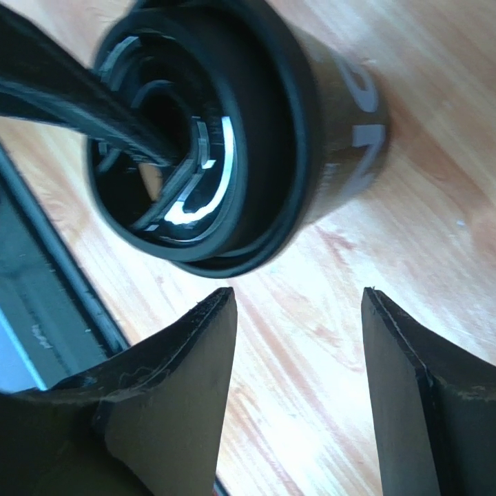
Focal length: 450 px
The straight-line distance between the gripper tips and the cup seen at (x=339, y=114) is 6.1 cm.
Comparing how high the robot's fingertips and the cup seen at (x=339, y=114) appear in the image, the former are lower.
